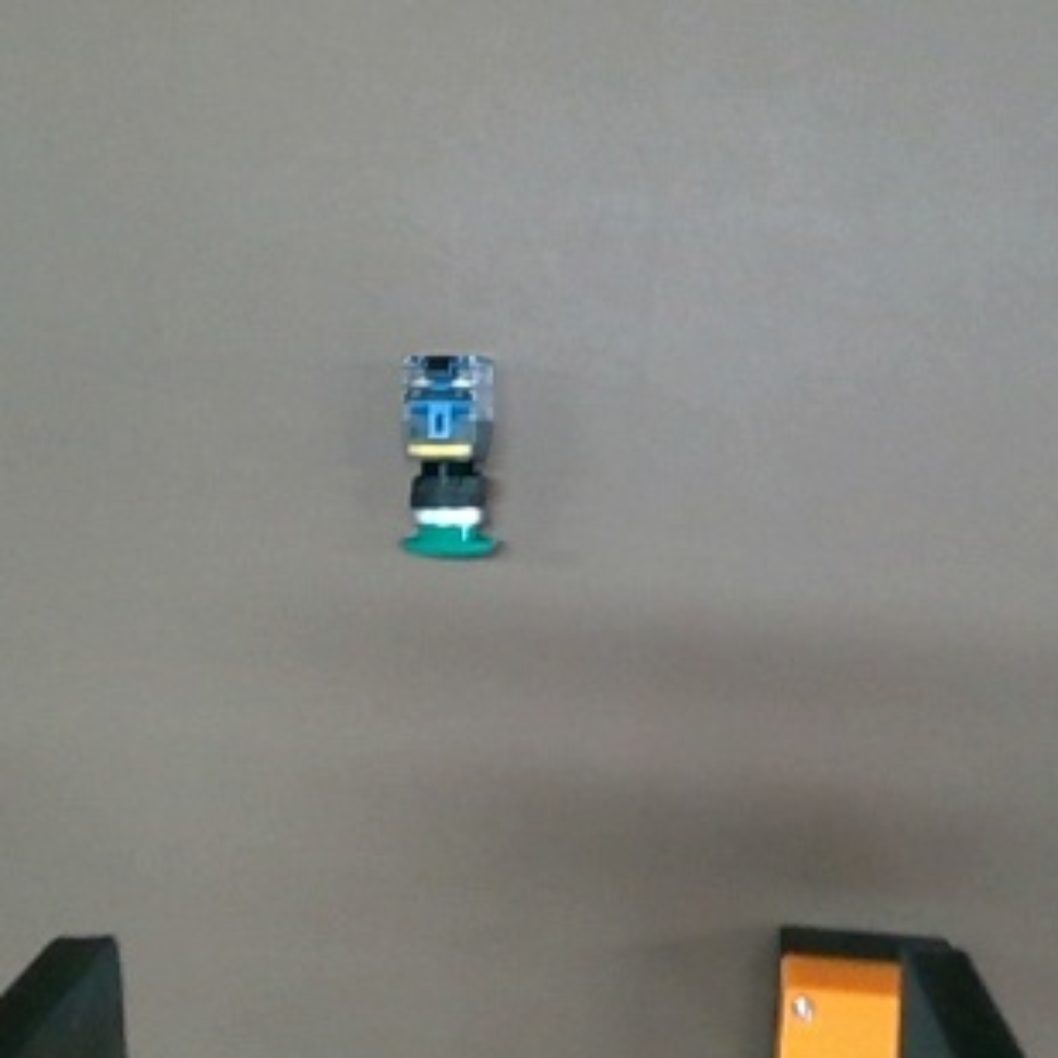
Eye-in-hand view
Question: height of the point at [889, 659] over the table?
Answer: Its height is 0.0 centimetres.

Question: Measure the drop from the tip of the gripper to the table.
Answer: The drop is 37.9 centimetres.

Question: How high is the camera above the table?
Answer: It's 53.6 centimetres up.

